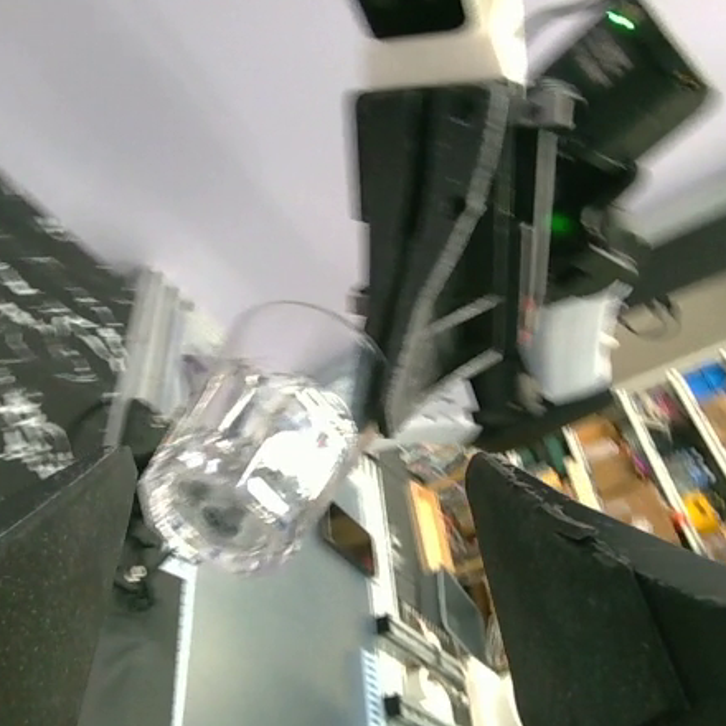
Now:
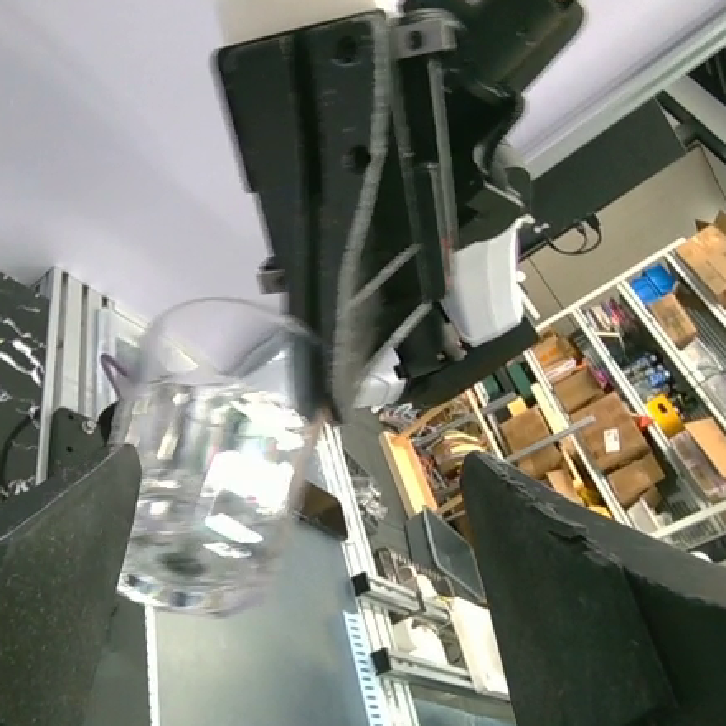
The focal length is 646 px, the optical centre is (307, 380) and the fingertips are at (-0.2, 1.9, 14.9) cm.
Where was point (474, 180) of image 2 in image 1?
[579, 241]
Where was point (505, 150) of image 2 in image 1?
[624, 217]
